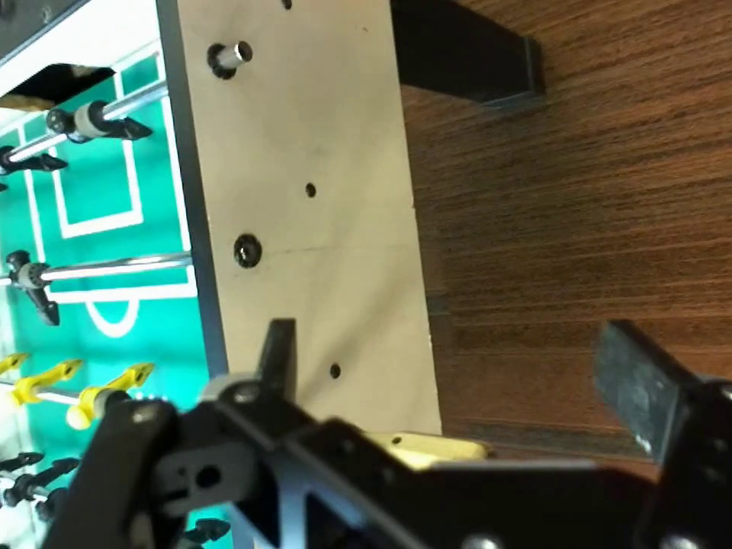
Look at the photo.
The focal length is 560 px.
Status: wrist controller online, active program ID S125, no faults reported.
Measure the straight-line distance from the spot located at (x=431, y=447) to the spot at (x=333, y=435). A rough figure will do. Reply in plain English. In the real scene, the spot located at (x=431, y=447) and the spot at (x=333, y=435) are separated by 27 cm, point to point.
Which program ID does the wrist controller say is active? The active program ID is S125.
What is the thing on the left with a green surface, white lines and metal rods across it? It is a foosball table.
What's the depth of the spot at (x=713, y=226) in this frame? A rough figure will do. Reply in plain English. The depth of the spot at (x=713, y=226) is 93 cm.
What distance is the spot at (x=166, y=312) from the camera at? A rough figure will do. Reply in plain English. The spot at (x=166, y=312) sits 62 cm from the camera.
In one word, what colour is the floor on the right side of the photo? Brown
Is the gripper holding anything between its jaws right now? No, the gripper's jaws are open with nothing held between them.
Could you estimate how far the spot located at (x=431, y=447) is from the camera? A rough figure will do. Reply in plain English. In camera coordinates, the spot located at (x=431, y=447) has a depth of 35 cm.
